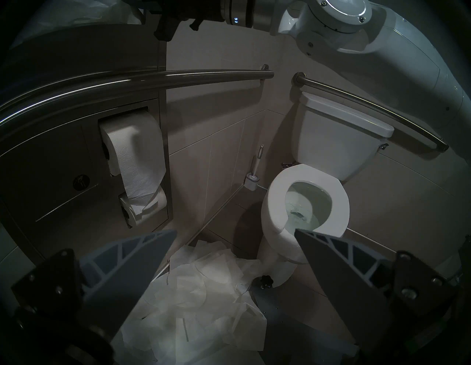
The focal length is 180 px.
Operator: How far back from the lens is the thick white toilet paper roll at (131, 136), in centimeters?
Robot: That's 35.5 cm.
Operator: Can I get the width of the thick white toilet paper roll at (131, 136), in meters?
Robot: Approximately 0.126 m.
